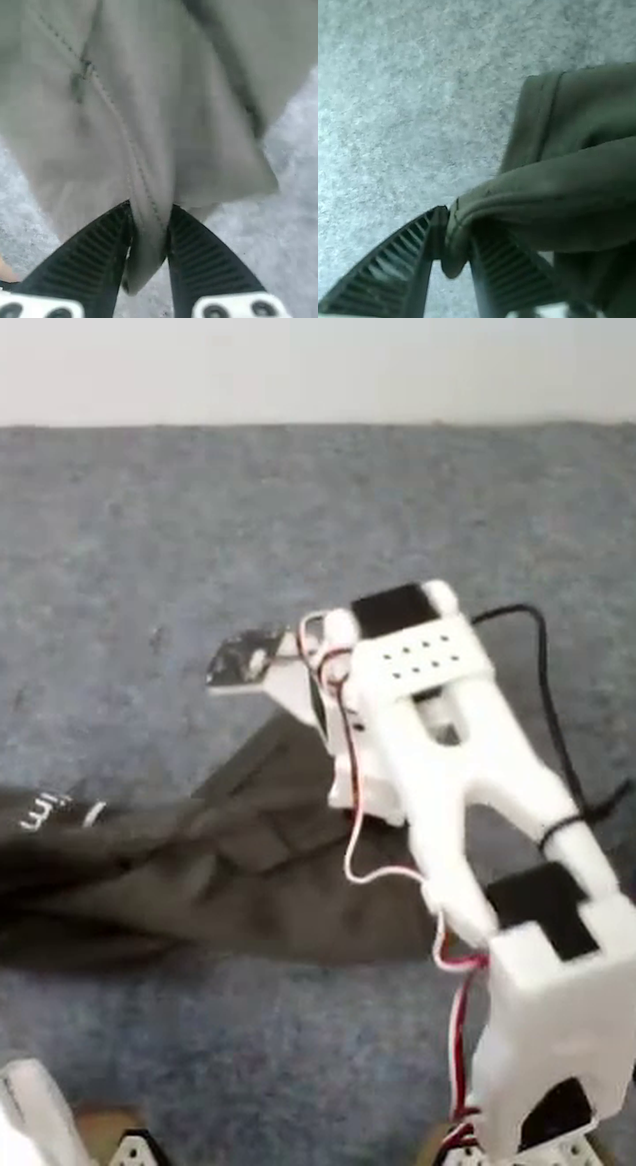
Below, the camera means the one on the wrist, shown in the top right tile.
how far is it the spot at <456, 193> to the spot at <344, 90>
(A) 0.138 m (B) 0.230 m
A
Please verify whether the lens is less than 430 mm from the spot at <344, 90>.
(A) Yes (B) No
A
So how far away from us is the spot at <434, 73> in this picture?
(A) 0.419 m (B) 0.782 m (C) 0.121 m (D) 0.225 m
D
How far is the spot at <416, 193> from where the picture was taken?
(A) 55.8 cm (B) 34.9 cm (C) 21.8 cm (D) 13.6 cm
C
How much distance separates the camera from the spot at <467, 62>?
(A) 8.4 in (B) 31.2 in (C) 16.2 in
A
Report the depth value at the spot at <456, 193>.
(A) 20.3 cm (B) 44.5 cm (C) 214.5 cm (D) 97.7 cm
A
